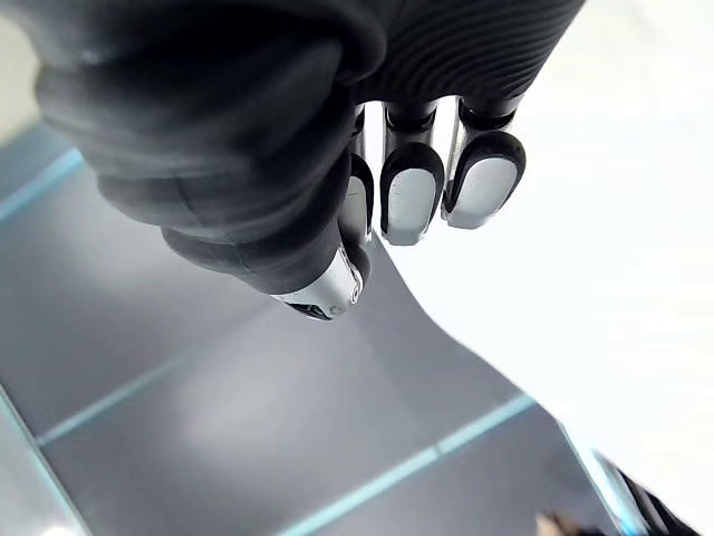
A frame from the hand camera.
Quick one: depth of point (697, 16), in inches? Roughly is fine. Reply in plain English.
Depth: 6 inches.
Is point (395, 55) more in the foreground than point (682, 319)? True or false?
true
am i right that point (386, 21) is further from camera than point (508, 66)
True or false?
false
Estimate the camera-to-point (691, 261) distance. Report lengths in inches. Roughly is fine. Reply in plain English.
7 inches or so.
